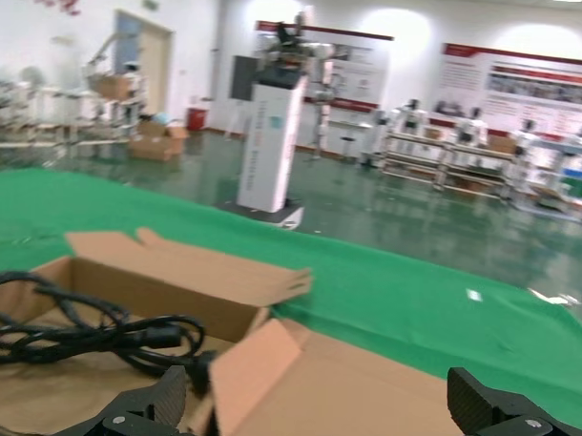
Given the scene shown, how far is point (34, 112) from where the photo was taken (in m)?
4.27

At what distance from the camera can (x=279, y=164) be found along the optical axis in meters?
2.54

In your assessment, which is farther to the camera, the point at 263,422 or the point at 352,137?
the point at 352,137

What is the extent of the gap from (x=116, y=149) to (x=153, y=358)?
205.13 inches

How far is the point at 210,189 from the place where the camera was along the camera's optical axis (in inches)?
155.11

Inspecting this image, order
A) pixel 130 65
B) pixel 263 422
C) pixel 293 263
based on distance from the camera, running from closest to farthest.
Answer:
pixel 263 422 < pixel 293 263 < pixel 130 65

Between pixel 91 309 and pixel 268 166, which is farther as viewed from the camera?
pixel 268 166

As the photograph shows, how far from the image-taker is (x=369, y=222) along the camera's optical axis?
12.158 ft

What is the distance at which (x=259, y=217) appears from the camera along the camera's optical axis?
2532 millimetres

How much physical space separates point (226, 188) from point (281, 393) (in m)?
3.83

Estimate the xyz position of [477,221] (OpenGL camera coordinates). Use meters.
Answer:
(2.205, -0.045, -4.412)

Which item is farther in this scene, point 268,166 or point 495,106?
point 495,106

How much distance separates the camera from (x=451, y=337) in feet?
1.65

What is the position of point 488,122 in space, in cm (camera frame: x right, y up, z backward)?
(320.0, 155.0, -605.9)

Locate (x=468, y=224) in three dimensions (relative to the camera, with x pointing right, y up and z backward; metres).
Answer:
(2.011, -0.076, -4.220)

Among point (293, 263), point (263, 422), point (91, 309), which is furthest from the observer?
point (293, 263)

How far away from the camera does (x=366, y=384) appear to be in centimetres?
36.9

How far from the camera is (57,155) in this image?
13.836 ft

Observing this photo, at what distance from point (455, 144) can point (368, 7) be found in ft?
8.77

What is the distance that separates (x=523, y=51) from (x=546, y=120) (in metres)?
1.13

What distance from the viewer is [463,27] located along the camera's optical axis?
19.246 ft

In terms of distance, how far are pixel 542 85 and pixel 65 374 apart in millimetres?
7124

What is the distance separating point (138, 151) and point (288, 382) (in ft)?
16.77
